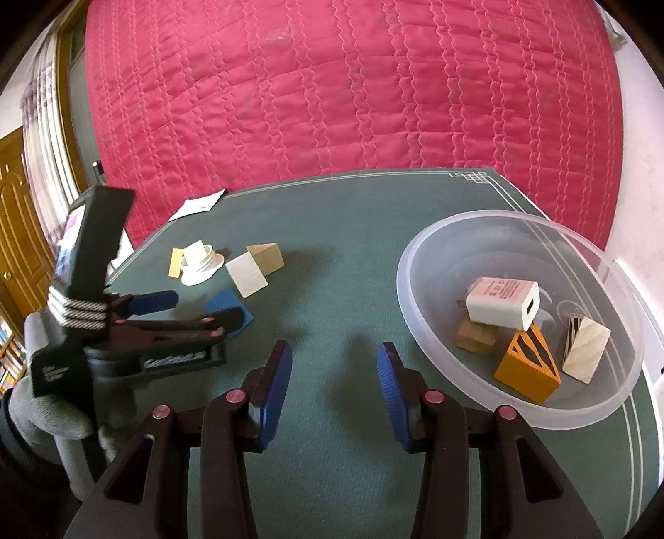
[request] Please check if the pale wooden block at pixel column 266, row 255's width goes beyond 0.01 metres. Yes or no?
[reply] yes
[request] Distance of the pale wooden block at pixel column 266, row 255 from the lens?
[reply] 0.260 metres
